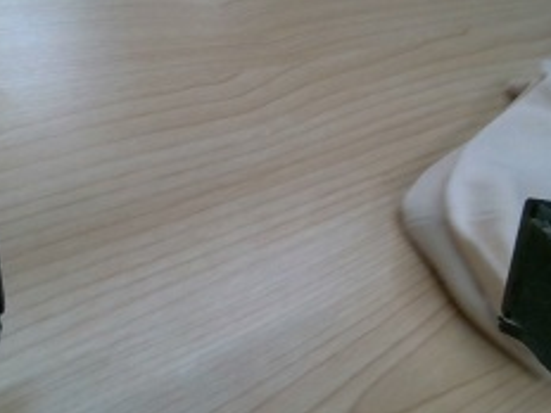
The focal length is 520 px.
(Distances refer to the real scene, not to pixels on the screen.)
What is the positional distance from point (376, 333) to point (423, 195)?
0.187ft

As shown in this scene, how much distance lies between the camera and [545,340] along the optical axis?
0.09m

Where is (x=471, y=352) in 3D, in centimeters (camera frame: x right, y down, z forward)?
(5.6, 4.2, 15.8)

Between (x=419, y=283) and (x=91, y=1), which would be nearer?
(x=419, y=283)

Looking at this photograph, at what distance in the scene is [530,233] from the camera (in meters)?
0.09

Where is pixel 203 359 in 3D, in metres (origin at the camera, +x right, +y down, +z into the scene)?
(-0.019, 0.039, 0.129)

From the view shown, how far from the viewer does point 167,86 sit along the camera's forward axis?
0.19 meters

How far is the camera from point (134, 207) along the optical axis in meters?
0.15

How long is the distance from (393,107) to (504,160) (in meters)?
0.05

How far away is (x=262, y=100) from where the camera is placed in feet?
0.67

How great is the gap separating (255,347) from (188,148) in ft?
0.24

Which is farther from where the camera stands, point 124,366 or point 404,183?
point 404,183

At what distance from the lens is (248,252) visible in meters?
0.15

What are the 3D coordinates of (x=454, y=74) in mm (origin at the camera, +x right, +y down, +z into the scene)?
(85, -64, 264)

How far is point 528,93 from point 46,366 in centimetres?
22.3

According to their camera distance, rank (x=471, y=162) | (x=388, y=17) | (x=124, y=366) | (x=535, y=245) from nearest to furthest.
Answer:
(x=535, y=245) < (x=124, y=366) < (x=471, y=162) < (x=388, y=17)

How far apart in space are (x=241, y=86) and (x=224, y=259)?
8.5 centimetres

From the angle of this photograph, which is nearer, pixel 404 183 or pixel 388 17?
pixel 404 183

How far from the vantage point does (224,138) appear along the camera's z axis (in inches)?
7.25

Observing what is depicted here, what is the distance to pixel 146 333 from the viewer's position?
12.8 cm

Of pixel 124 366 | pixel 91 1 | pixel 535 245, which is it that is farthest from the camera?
pixel 91 1

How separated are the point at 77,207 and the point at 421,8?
0.24 m

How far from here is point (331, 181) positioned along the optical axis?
187 mm
